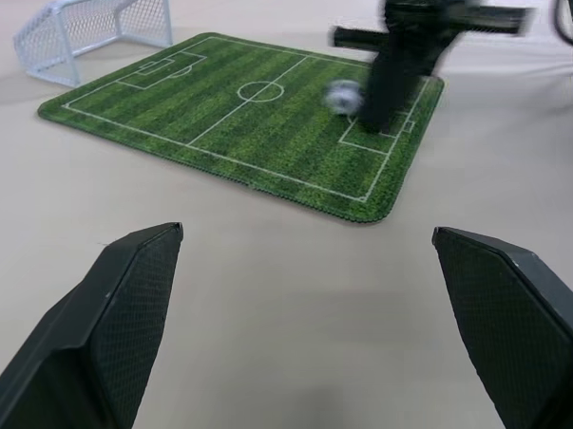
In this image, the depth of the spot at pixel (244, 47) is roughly 34cm.
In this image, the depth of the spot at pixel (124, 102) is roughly 25cm.
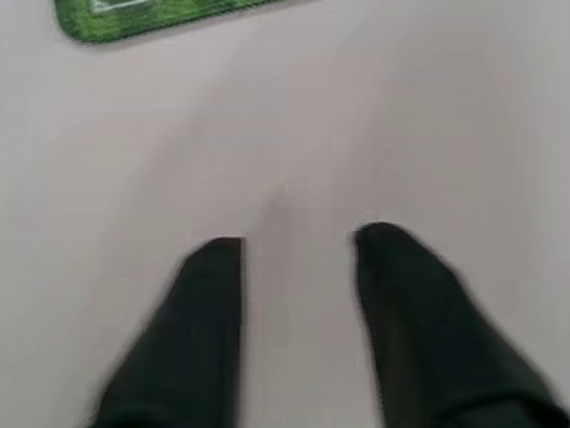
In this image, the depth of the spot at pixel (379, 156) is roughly 15cm.
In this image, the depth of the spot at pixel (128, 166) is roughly 14cm.
